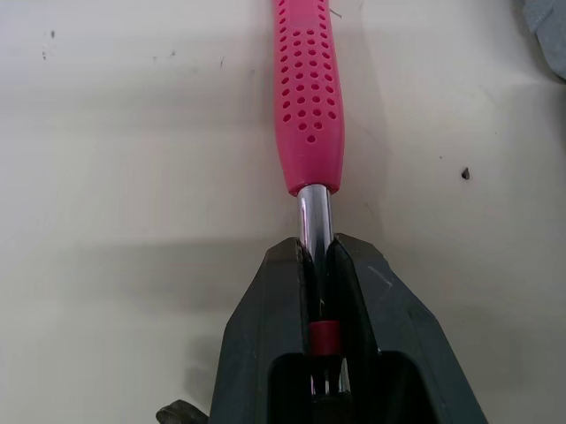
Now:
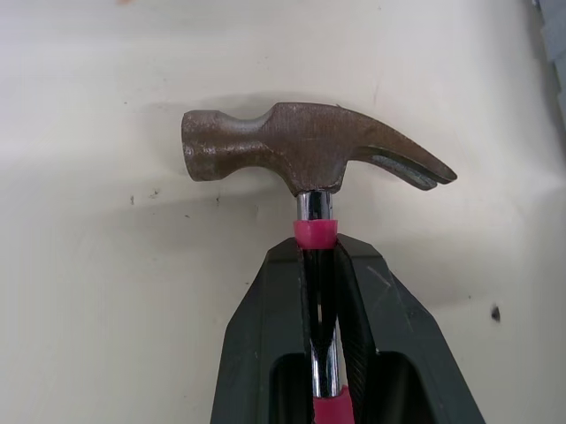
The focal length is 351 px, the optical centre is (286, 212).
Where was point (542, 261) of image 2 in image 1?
[512, 137]
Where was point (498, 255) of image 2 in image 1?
[469, 129]
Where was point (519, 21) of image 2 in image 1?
out of view
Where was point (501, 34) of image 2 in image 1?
out of view
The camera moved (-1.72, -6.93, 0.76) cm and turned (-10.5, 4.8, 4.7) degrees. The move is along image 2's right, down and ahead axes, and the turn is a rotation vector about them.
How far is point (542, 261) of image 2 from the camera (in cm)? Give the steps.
In image 1: (512, 137)
Lens distortion: small
Without the rotation = (512, 137) rotated by (10.5, -4.8, -4.7) degrees = (475, 54)
Parallax in y = 54 - 261 = -207 px
Pixels from centre = 54 - 212 = -158 px
Depth = (focal length * move down - pixels from centre * move ahead) / parallax = (351 * (-6.93) - (-158) * 0.76) / (-207) = (-2432.43 - (-120.08)) / (-207) = -2312.35 / (-207) = 11.2 cm
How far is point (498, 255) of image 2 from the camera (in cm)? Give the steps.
In image 1: (469, 129)
Lens distortion: small
Without the rotation = (469, 129) rotated by (10.5, -4.8, -4.7) degrees = (433, 48)
Parallax in y = 48 - 255 = -207 px
Pixels from centre = 48 - 212 = -164 px
Depth = (focal length * move down - pixels from centre * move ahead) / parallax = (351 * (-6.93) - (-164) * 0.76) / (-207) = (-2432.43 - (-124.64)) / (-207) = -2307.79 / (-207) = 11.1 cm
